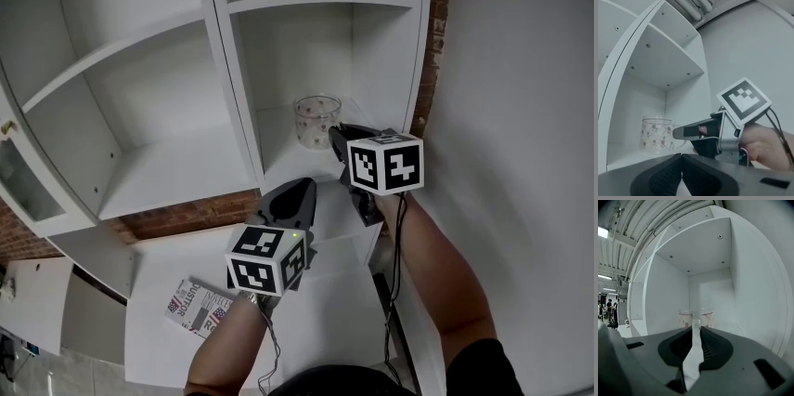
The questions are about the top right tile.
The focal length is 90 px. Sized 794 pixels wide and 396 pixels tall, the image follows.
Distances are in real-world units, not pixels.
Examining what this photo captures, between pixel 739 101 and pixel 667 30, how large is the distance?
1.836ft

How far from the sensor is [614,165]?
0.205ft

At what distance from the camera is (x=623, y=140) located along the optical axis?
23.4 centimetres

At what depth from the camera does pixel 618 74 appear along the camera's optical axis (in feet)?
0.32

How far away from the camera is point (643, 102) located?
350mm

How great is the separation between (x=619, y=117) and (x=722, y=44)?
102.5 centimetres

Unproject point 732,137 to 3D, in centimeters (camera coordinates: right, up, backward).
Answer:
(5.0, -5.1, -11.0)

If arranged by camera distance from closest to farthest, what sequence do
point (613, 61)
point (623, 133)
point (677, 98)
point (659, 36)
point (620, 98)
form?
point (613, 61) → point (659, 36) → point (623, 133) → point (620, 98) → point (677, 98)

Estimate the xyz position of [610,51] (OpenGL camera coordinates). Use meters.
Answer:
(-0.272, 0.169, -0.199)

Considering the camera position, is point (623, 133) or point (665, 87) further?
point (665, 87)

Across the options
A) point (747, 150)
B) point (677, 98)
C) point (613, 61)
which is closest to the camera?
point (613, 61)

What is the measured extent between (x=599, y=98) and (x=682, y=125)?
30.3 centimetres

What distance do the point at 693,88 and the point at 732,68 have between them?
508 millimetres

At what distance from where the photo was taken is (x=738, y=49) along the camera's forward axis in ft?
2.44

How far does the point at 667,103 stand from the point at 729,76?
534mm

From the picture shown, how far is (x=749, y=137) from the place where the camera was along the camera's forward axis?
0.405ft

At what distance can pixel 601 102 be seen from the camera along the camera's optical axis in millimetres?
72

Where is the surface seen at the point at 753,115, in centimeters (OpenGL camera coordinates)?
(7.9, -2.2, -11.3)

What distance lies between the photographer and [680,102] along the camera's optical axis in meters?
0.39

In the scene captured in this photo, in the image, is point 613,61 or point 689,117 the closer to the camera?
point 613,61

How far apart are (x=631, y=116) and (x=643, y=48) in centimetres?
25.4

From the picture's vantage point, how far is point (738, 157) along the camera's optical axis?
10.9 centimetres

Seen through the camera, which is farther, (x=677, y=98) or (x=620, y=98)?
(x=677, y=98)
